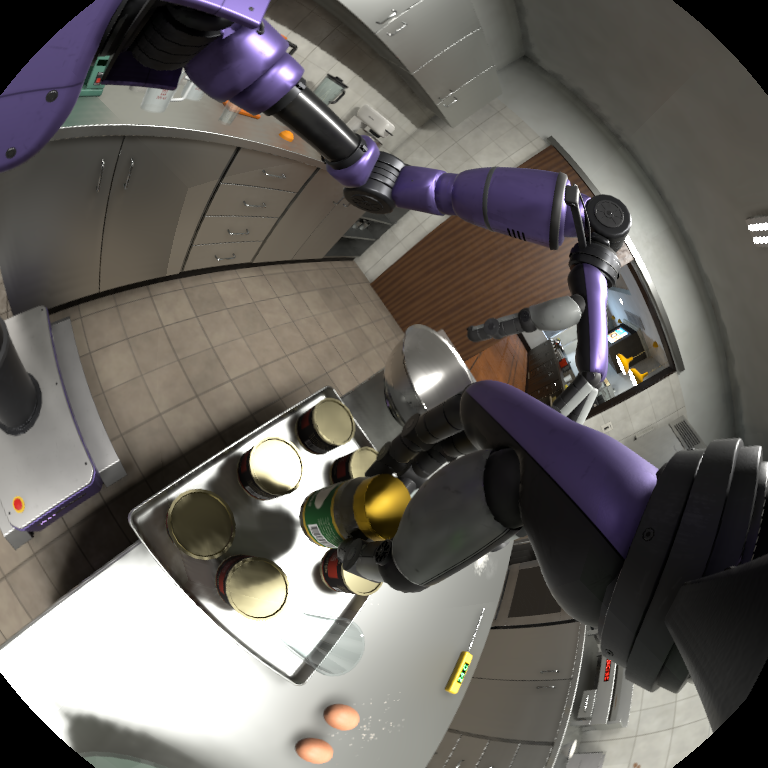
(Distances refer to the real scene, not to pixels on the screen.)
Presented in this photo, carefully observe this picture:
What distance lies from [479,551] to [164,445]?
123.3 cm

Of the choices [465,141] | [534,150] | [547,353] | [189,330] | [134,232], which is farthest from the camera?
[547,353]

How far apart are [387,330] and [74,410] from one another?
2292 millimetres

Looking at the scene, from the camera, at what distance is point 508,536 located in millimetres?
113

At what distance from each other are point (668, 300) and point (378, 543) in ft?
8.999

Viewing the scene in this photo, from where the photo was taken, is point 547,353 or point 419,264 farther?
point 547,353

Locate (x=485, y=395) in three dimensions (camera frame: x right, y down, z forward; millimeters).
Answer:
(63, 7, 172)

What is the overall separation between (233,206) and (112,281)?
25.74 inches

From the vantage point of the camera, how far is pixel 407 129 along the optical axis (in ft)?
6.003

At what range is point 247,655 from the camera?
203mm

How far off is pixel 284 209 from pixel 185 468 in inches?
52.82

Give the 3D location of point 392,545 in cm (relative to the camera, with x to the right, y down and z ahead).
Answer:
(0.5, 9.2, 14.8)

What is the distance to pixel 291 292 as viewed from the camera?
6.072 feet

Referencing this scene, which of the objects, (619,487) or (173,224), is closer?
(619,487)

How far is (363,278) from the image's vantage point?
8.696 ft

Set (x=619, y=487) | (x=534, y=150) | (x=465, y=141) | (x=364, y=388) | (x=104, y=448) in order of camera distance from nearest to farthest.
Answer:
(x=619, y=487)
(x=364, y=388)
(x=104, y=448)
(x=534, y=150)
(x=465, y=141)

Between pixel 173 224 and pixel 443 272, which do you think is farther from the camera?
pixel 443 272

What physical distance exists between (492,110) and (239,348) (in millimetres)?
2688

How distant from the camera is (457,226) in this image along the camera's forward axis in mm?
2086

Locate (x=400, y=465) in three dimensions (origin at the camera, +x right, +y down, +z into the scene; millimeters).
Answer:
(17, 83, 286)

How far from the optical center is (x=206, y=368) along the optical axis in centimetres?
119.6

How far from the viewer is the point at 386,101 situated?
1398 millimetres

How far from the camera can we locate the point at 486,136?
1.668 meters
